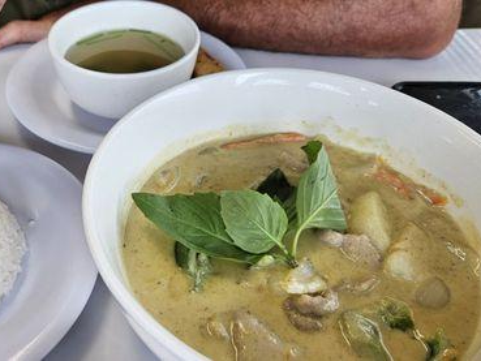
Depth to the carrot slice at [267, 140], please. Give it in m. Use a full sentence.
Relative to the camera, the carrot slice at [267, 140] sits at a depth of 0.479 m.

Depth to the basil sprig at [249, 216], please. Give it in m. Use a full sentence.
Relative to the camera, the basil sprig at [249, 216] sits at a depth of 0.385 m.

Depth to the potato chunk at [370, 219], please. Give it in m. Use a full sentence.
Relative to the camera, the potato chunk at [370, 219] sits at a depth of 0.427 m.

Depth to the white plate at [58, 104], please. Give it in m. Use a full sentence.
Relative to the camera, the white plate at [58, 104] sits at a depth of 0.570 m.

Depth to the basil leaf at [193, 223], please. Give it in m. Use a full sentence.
Relative to the camera, the basil leaf at [193, 223] sits at a depth of 0.394 m.

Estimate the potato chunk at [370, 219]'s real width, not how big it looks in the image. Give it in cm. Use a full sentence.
For the potato chunk at [370, 219], the width is 2.0 cm.

